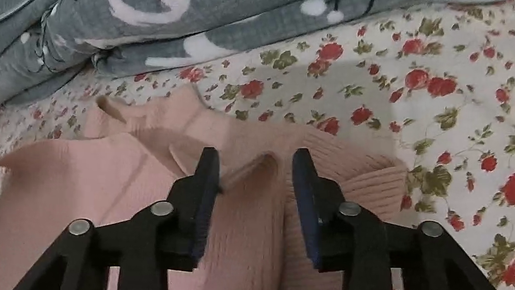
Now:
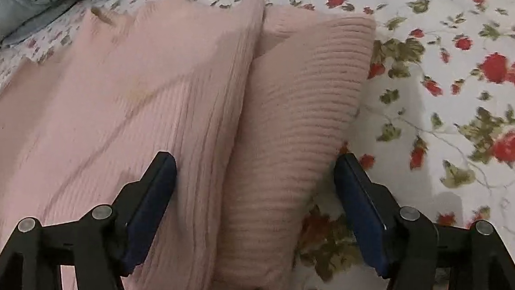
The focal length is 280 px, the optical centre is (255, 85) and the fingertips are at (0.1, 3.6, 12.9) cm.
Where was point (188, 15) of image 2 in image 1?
[202, 123]
